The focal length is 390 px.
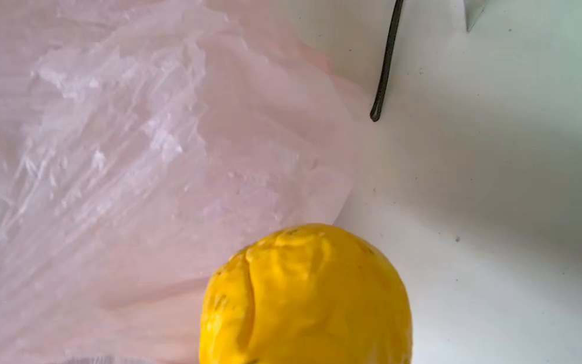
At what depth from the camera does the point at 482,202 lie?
0.924 feet

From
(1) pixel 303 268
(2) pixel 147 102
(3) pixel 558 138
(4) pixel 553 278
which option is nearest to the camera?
(1) pixel 303 268

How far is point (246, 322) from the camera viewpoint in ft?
0.283

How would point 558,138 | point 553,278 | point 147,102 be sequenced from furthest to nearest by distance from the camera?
1. point 558,138
2. point 553,278
3. point 147,102

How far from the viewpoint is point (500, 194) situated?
27.7cm

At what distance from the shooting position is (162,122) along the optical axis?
138mm

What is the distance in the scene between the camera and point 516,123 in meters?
0.285

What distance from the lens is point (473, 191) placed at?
0.286 meters

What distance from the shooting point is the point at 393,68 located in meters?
0.341

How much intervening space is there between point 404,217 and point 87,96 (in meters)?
0.233

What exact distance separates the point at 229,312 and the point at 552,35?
1.029ft

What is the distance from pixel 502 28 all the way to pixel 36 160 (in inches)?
12.57

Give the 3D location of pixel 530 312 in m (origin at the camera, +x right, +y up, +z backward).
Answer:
(0.158, -0.081, -0.250)

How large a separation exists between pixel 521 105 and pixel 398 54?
0.107m

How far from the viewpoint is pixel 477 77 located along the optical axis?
1.006ft

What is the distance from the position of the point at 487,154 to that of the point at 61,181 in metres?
0.271

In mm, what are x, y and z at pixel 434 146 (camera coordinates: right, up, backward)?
(113, 25, -308)

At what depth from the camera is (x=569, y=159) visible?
0.864 feet

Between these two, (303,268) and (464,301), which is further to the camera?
(464,301)

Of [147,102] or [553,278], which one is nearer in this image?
[147,102]

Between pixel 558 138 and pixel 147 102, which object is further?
pixel 558 138

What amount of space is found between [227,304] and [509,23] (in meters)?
0.315

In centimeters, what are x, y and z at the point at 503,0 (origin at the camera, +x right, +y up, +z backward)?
(16.6, 13.2, -31.3)
